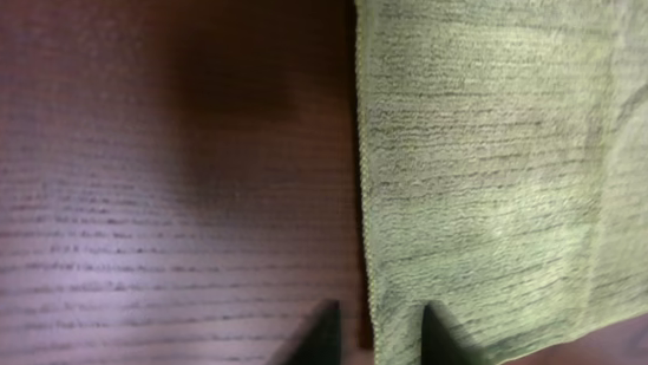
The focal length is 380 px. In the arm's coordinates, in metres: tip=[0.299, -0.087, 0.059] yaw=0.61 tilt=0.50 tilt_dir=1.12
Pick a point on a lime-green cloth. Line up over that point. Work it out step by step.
Lime-green cloth: at (556, 79)
Going straight down, the gripper lands at: (299, 227)
Offset right in the picture ≈ 0.130 m
Offset up in the picture ≈ 0.063 m
Picture right, in the arm's axes = (cos(yaw), sin(yaw)) = (cos(0.61), sin(0.61)) = (0.820, 0.573)
Picture up, in the arm's axes = (-sin(yaw), cos(yaw)) = (-0.573, 0.820)
Move = offset right * picture right + offset up * picture up = 0.130 * (0.820, 0.573) + 0.063 * (-0.573, 0.820) = (0.071, 0.126) m
New position = tip + move = (0.299, -0.087) + (0.071, 0.126) = (0.370, 0.039) m
Distance to move = sqrt(0.071^2 + 0.126^2) = 0.145 m
Lined up before moving (within 0.02 m)? 0.145 >= 0.02, so no
